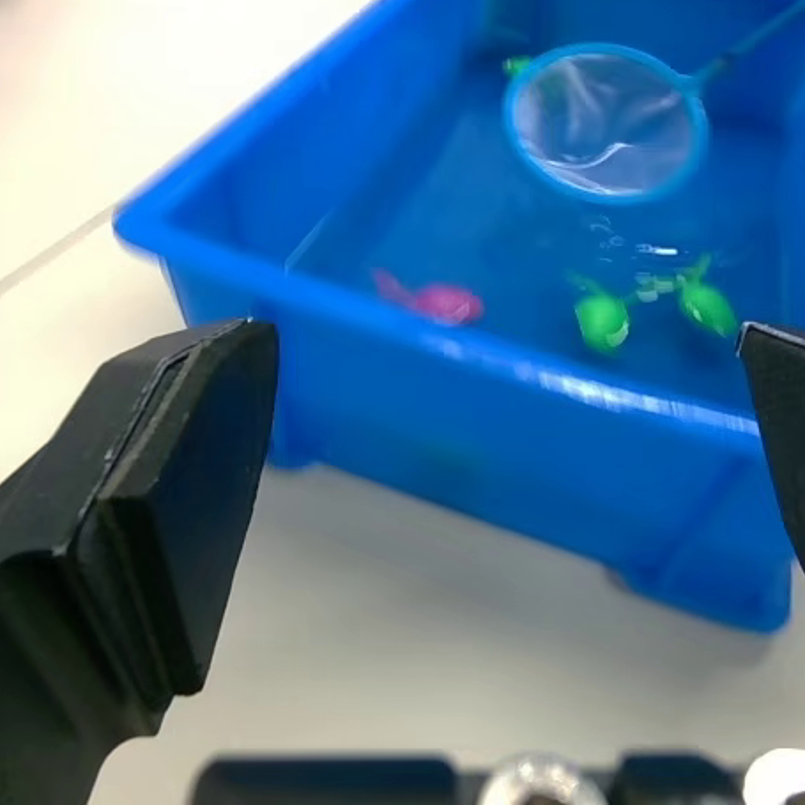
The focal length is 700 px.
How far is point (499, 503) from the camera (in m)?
0.21
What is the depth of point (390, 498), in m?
0.22
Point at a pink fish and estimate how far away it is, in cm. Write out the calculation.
Position in the image: (450, 305)
Edges: (378, 288), (481, 311)
Span in the image = sqrt((481 - 378)^2 + (311 - 288)^2) = 106 px
Actual span ≈ 3.8 cm
Depth = focal length * actual span / span in the image = 700 * 3.8 / 106 = 25.1 cm
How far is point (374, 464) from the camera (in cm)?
21.3
